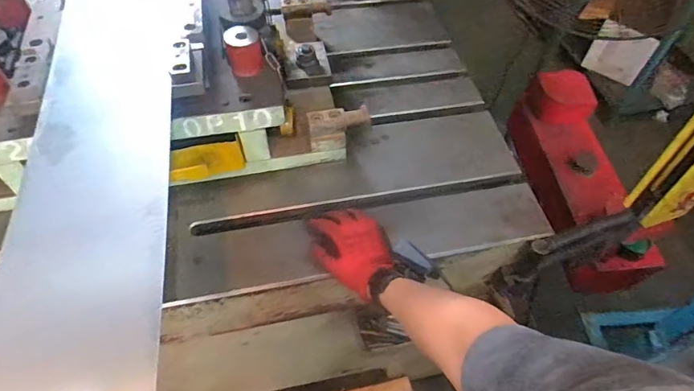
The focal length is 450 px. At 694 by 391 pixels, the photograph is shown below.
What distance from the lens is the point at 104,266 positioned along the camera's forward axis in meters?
0.439

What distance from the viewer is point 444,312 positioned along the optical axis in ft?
1.506

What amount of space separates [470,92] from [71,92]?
27.79 inches

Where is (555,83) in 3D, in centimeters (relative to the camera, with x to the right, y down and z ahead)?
(60.1, -32.2, 129.0)

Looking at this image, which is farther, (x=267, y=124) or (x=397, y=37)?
(x=397, y=37)

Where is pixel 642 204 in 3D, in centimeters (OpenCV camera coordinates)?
(42.0, 1.3, 62.7)

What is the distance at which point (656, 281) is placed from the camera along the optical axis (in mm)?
994

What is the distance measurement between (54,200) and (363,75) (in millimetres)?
589

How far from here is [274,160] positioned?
2.450 ft

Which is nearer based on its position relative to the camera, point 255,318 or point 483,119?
point 255,318

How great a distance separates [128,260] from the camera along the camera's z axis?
44.3 centimetres

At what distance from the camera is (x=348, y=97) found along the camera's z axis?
885 millimetres

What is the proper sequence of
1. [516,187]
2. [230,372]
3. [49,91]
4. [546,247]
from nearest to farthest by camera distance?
[49,91] < [546,247] < [516,187] < [230,372]

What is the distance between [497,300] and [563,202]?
1.157ft

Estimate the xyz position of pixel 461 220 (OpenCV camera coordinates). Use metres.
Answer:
(0.192, 0.042, 0.749)

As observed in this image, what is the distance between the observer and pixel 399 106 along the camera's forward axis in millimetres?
892

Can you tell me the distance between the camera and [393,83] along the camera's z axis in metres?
0.912

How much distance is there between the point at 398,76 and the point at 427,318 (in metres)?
0.579

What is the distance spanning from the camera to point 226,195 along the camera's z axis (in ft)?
2.420

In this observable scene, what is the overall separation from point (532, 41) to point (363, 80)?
4.106ft

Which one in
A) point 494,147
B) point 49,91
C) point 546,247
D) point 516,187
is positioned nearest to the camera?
point 49,91

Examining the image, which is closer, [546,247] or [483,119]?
[546,247]

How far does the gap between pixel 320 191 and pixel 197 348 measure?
0.664 metres
